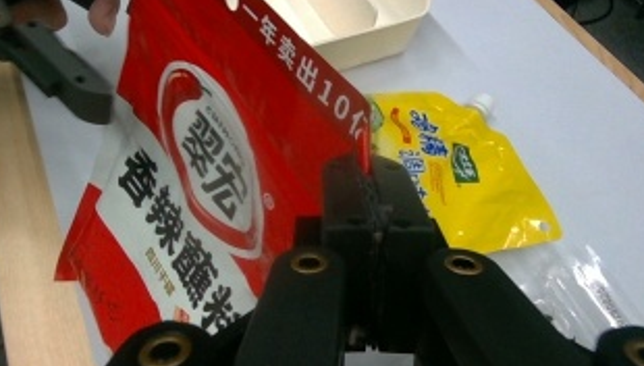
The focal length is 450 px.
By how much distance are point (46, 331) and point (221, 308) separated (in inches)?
5.91

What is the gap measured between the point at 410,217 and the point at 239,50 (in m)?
0.08

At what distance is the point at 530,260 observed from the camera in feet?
1.04

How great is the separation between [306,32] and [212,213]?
10.75 inches

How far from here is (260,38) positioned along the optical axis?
0.12 metres

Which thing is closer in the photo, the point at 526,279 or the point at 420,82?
the point at 526,279

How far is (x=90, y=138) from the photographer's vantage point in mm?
314

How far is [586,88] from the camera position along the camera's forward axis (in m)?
0.42

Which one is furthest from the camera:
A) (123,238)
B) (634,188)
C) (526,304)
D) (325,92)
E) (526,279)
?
(634,188)

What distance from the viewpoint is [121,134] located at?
0.681 feet

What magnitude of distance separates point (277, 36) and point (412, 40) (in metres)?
0.33

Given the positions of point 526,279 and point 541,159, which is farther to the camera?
point 541,159

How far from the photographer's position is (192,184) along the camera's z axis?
6.96 inches

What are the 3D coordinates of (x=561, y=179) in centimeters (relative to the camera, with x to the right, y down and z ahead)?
(19.1, -0.3, 36.1)

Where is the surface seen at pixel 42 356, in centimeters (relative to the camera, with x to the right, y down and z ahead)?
(-15.8, 9.8, 25.2)

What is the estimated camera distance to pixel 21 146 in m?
0.31

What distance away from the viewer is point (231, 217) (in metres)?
0.16

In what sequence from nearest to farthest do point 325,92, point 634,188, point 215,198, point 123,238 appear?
point 325,92 < point 215,198 < point 123,238 < point 634,188

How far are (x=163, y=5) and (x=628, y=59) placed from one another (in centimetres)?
178.1

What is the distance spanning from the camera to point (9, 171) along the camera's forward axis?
0.30m

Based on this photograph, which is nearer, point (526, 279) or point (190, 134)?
point (190, 134)

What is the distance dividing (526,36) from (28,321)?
0.48 m

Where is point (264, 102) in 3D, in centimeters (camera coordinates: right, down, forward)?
(-1.6, -2.3, 12.7)
